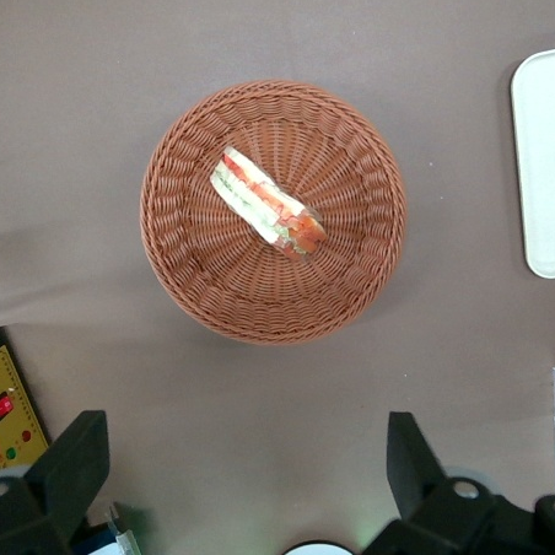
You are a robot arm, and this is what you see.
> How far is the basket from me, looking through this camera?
57.7 centimetres
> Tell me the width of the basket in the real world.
29.1 centimetres
